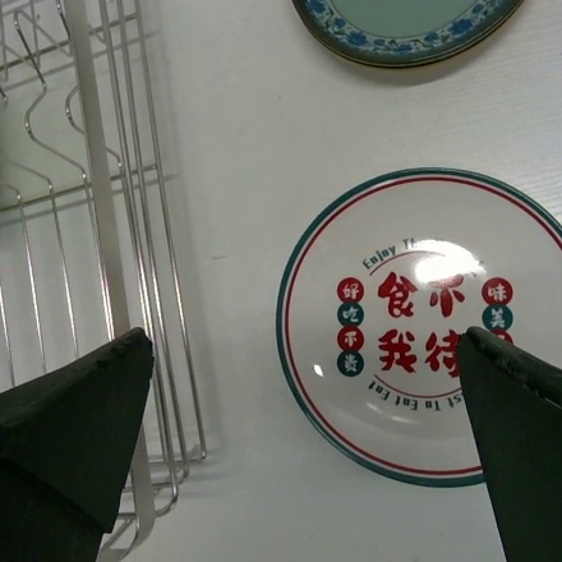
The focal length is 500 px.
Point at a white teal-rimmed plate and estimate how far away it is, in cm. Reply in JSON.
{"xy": [425, 254], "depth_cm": 29.1}
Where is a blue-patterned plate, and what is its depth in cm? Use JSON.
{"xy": [383, 7], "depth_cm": 29.6}
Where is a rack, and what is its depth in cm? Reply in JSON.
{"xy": [60, 262], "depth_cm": 37.4}
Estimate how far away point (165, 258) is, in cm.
34.9
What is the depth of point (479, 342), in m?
0.129
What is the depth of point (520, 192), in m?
0.268
